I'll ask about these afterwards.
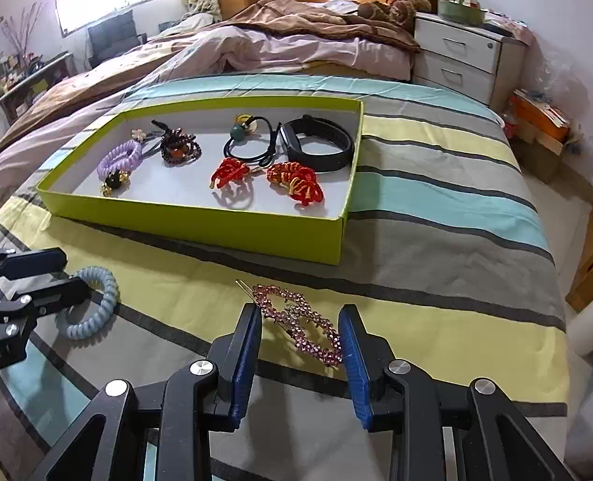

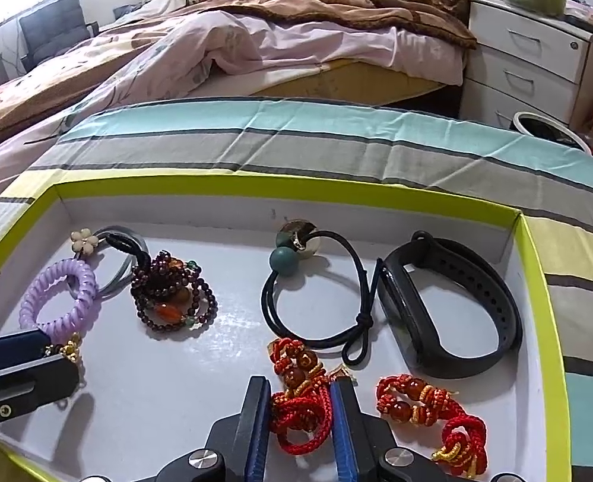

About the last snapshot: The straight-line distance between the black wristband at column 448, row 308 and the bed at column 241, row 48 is 76 centimetres.
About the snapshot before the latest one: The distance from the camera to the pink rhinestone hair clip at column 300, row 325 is 13 centimetres.
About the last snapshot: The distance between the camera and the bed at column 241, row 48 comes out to 72 centimetres.
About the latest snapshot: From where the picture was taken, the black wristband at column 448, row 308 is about 15 centimetres away.
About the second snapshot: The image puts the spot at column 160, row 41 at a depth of 62 centimetres.
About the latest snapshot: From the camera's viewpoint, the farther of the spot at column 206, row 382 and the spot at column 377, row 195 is the spot at column 377, row 195.
